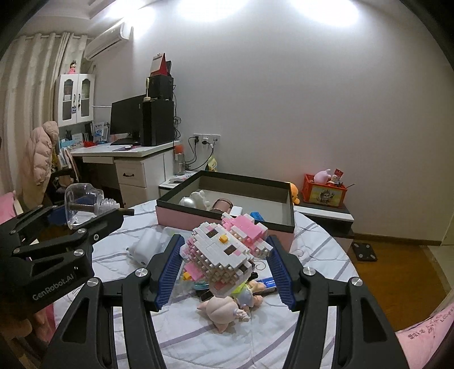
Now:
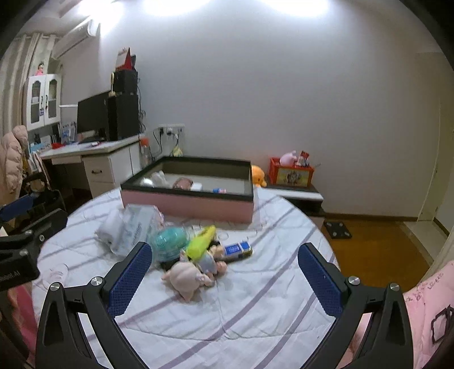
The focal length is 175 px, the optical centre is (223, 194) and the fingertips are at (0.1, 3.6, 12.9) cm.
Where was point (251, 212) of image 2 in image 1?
[290, 243]
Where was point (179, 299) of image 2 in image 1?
[213, 329]
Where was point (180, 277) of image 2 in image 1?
[218, 311]
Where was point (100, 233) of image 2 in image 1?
[132, 251]
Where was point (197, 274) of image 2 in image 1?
[235, 310]
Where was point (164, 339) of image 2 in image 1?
[194, 366]
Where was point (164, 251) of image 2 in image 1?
[200, 281]
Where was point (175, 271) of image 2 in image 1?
[213, 306]
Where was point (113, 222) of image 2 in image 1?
[149, 243]
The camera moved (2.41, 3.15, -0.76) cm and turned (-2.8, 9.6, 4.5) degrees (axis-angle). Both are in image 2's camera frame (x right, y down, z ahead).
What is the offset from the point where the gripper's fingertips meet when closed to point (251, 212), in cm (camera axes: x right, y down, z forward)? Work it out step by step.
Match in image 1: (290, 243)
Lens distortion: too large to triangulate
Depth ≈ 31.3 cm
Right of the camera = (x - centre x) * depth / focal length = (251 - 223) * 31.3 / 175 = 5.0 cm
Down from the camera = (y - centre y) * depth / focal length = (212 - 194) * 31.3 / 175 = 3.2 cm
Offset = (right, down, depth) - fingertips = (5.0, 3.2, 31.3) - (0.1, 3.6, 12.9) = (4.9, -0.4, 18.4) cm
If I closed now, would that point be between the fingertips? no
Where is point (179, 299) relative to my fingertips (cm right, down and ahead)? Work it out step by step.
Match in image 1: (213, 329)
Lens distortion: too large to triangulate
Depth ≈ 17.6 cm
Right of the camera ≈ -5.2 cm
Down from the camera ≈ 12.3 cm
Offset = (right, down, depth) - fingertips = (-5.2, 12.3, 17.6) - (0.1, 3.6, 12.9) = (-5.3, 8.7, 4.7) cm
If I closed now, would that point be between the fingertips? no
